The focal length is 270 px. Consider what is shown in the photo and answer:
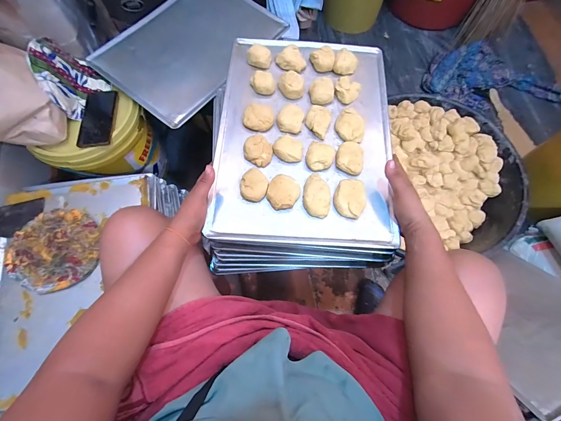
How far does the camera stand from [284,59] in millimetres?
574

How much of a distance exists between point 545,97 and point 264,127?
4.193 feet

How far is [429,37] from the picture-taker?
1.209 metres

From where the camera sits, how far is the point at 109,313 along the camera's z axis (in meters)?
0.329

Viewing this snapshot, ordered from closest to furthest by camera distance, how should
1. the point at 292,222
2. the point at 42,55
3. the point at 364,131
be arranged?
the point at 292,222 < the point at 364,131 < the point at 42,55

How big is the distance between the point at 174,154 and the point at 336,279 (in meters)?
0.737

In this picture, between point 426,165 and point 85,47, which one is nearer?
point 85,47

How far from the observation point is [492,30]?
1.074 metres

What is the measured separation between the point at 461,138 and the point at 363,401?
2.793 ft

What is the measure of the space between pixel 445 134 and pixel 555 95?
0.660 metres

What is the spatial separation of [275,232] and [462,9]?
1293 mm

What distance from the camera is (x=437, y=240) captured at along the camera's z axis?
0.412 meters

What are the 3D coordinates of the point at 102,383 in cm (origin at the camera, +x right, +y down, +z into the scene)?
(-19.4, 18.9, 29.9)

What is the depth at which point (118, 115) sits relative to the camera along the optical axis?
2.230 feet

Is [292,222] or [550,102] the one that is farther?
[550,102]

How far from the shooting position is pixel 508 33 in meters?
1.154

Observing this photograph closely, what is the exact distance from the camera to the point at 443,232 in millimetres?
836

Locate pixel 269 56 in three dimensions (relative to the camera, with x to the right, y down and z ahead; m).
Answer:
(-0.024, -0.321, 0.570)

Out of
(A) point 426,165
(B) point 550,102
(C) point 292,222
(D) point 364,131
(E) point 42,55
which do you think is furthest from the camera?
(B) point 550,102

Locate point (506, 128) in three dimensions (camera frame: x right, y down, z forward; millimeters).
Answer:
(905, -327, 1094)

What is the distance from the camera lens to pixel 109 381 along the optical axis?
1.005 feet

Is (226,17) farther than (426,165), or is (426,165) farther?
(426,165)

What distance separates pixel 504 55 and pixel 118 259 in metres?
1.593
